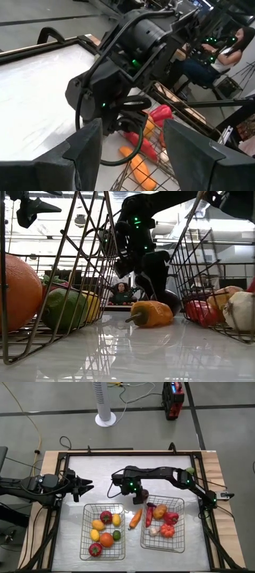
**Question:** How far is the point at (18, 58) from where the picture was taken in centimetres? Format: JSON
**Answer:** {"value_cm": 48.8}

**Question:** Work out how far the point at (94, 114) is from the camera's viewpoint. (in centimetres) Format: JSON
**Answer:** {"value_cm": 25.6}

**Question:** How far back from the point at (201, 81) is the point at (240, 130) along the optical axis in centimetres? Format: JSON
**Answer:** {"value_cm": 61.8}

